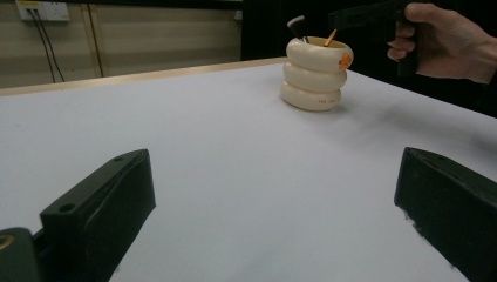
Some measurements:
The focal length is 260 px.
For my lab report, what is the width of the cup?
3.7 inches
